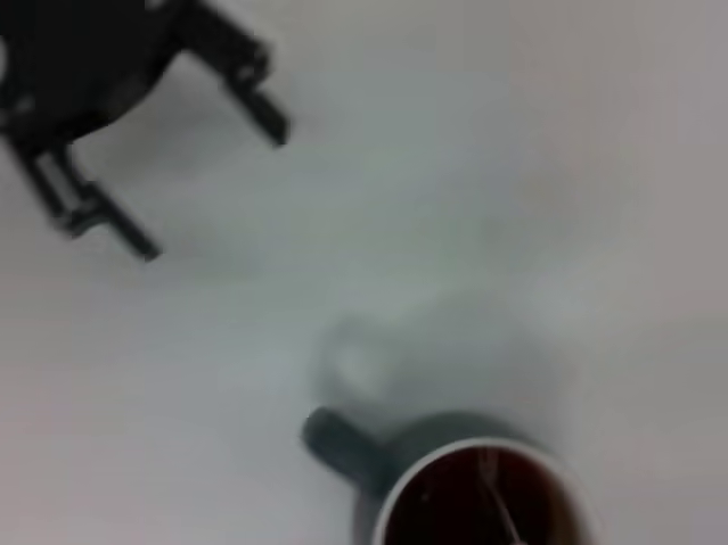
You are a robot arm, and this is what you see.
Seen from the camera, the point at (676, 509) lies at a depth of 322mm.
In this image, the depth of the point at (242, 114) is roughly 348mm.
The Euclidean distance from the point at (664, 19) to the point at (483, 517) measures 266mm.
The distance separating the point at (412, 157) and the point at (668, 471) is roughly 193mm.
